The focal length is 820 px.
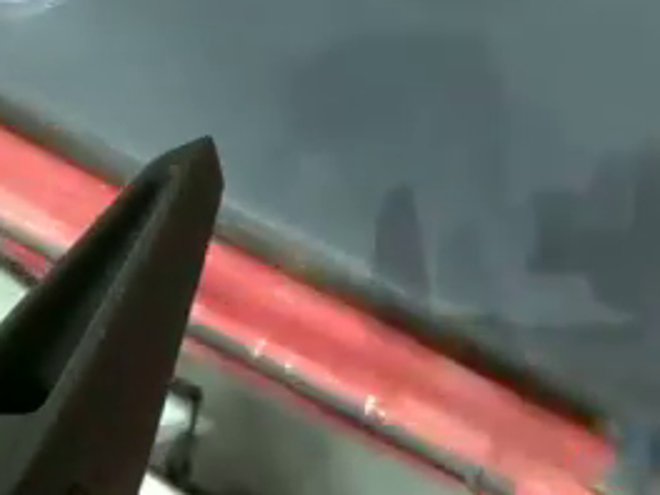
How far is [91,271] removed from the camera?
0.338 ft

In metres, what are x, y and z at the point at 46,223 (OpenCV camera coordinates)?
(-0.085, -0.008, 0.270)

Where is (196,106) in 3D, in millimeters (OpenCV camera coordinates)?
(-40, -43, 258)

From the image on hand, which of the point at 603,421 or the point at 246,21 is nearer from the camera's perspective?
the point at 603,421

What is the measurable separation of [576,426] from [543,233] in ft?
0.185

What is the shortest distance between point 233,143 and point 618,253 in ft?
0.395

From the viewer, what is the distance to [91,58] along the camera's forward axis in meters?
0.266

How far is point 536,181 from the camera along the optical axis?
0.242 metres

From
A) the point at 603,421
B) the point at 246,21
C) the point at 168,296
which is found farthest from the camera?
the point at 246,21

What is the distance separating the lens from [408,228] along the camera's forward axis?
241 mm

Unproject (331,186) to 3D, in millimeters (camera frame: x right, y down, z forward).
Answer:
(1, -18, 247)

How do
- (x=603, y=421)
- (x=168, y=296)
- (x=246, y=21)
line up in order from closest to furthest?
(x=168, y=296)
(x=603, y=421)
(x=246, y=21)

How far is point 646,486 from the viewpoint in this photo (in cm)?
22.4

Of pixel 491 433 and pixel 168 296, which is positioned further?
pixel 491 433

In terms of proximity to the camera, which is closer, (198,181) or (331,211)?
(198,181)

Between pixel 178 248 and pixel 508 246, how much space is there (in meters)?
0.142

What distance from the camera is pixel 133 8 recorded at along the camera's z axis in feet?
0.888

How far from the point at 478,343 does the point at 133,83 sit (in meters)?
0.132

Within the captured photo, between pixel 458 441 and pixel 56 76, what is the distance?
0.541ft

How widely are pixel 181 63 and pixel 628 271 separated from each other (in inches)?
5.98

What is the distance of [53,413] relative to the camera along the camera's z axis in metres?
0.081

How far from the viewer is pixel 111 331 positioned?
3.67 inches

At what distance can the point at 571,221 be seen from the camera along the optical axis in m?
0.237
